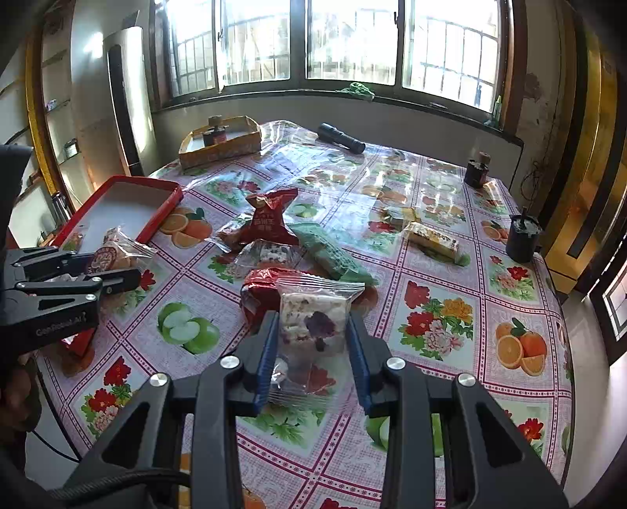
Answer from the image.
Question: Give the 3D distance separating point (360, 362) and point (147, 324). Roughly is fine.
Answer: 25 centimetres

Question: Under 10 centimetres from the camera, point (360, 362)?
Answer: yep

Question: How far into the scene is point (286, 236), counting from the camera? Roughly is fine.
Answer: 30 centimetres

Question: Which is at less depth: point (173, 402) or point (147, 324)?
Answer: point (173, 402)

